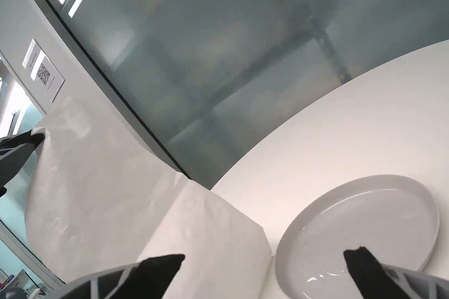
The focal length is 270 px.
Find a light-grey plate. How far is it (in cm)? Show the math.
Position in the image: (385, 214)
Edges: (285, 293), (428, 191)
Size in pixels = √((428 - 285)² + (293 - 191)²) = 176 px
Physical size ≈ 18.0 cm
Distance = focal length × physical size / size in pixels = 270 × 18.0 / 176 = 27.6 cm
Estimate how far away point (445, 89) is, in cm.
42.5
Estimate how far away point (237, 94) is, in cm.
109.9
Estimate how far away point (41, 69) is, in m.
1.172
